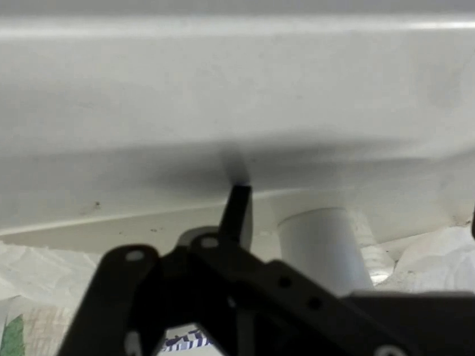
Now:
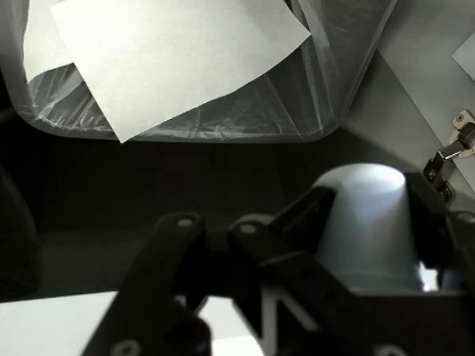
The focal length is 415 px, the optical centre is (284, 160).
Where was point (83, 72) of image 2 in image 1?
out of view
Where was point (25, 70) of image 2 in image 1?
out of view
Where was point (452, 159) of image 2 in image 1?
out of view
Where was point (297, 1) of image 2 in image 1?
out of view
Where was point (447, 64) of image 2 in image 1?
out of view
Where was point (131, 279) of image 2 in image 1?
on the gripper
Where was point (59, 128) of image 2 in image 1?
out of view
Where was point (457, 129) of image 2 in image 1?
out of view
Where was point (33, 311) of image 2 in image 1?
out of view
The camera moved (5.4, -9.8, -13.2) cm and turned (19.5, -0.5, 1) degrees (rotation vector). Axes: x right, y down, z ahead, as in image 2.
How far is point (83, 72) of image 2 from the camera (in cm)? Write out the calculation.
Match in image 1: out of view, so can't triangulate
Depth by eye ≈ 47.9 cm
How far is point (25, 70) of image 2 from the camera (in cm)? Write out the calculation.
Match in image 1: out of view, so can't triangulate
Depth by eye ≈ 42.5 cm
